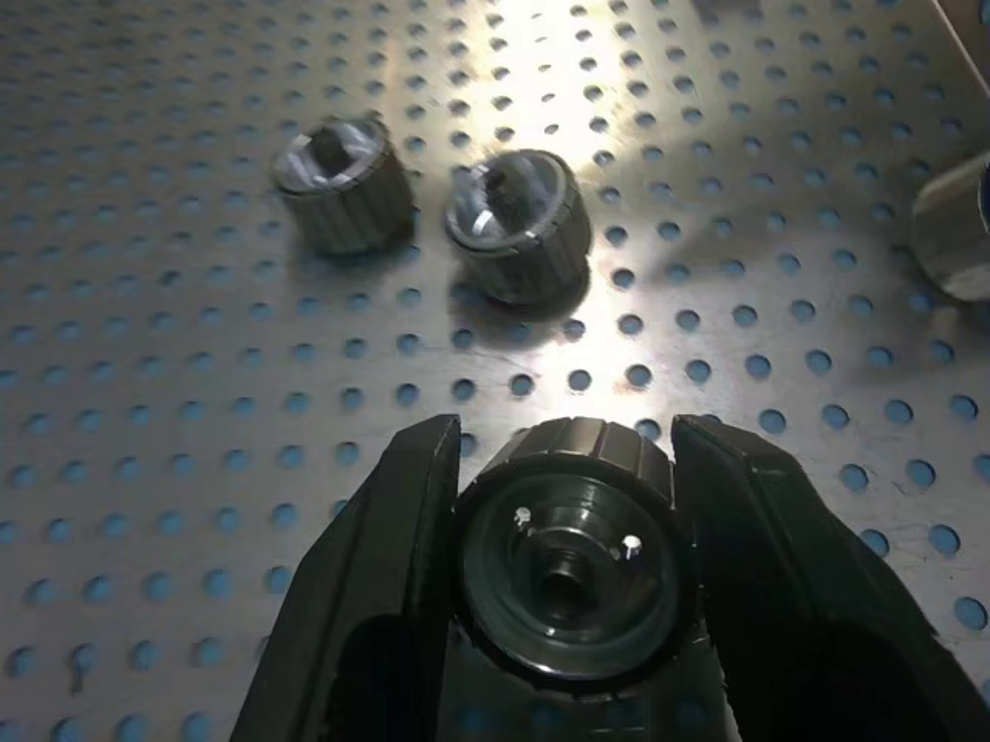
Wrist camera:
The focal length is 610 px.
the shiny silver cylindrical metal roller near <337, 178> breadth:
1.3 inches
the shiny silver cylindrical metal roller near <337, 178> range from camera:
6.5 inches
